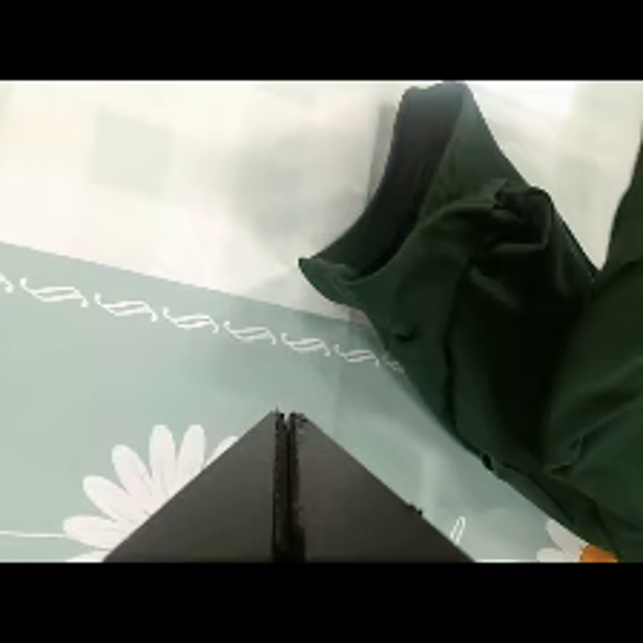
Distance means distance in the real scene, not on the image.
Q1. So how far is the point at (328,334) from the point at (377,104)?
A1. About 145 millimetres, straight-line.

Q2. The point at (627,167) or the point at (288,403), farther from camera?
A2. It would be the point at (627,167).

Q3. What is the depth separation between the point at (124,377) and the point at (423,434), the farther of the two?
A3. My estimate is 82 millimetres.

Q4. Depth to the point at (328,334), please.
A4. Roughly 394 millimetres from the viewpoint.

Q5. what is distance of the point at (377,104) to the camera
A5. 418 millimetres, roughly.

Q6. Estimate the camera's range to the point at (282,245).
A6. Depth: 384 millimetres.

